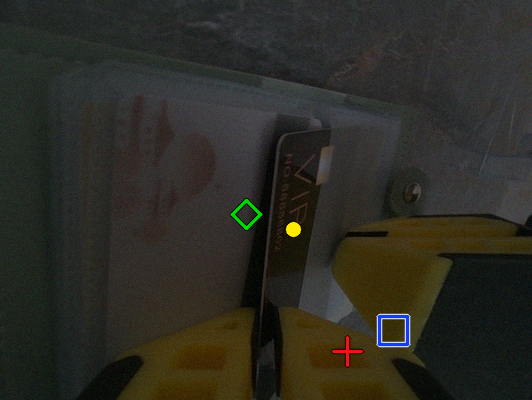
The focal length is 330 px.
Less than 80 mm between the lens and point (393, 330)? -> No
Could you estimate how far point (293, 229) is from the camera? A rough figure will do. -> 87 mm
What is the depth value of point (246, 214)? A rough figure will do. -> 76 mm
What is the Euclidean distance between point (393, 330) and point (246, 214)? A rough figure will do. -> 60 mm
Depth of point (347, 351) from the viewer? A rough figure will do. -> 70 mm
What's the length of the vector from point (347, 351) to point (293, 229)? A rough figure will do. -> 32 mm
